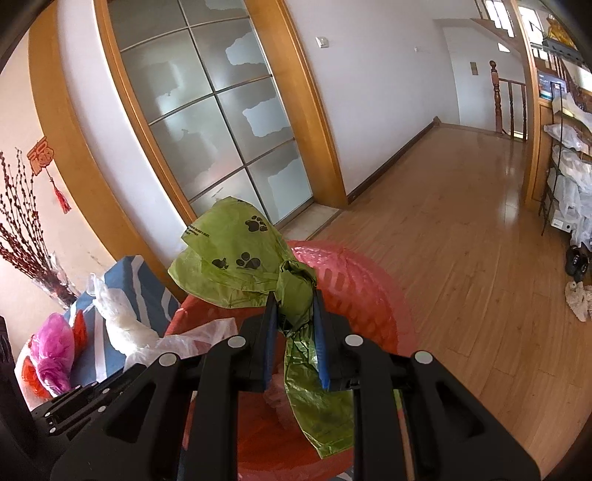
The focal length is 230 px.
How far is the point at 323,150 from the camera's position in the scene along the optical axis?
4.644 feet

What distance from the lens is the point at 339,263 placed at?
10.36 inches

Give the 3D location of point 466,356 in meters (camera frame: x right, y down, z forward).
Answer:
(0.691, 0.467, 0.642)

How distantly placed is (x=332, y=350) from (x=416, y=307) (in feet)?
3.363

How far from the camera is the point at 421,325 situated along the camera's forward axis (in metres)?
0.833

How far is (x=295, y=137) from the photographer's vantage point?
1.514 meters

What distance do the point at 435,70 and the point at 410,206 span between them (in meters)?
2.993

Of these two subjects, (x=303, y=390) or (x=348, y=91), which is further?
(x=348, y=91)

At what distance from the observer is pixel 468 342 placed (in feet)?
2.220

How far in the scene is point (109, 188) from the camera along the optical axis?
65.1cm

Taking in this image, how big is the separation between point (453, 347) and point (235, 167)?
149.1 centimetres

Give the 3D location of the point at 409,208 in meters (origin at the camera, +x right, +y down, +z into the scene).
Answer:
(0.798, -0.229, 1.459)

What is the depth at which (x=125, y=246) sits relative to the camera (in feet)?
2.493

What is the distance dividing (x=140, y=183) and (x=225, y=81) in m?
0.818

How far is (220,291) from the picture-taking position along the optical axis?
0.142 meters

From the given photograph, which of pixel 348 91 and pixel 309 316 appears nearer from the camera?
pixel 309 316

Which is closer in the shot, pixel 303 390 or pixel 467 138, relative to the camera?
pixel 303 390

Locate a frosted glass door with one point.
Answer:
(222, 122)

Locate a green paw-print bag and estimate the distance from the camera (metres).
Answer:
(237, 259), 0.139 metres
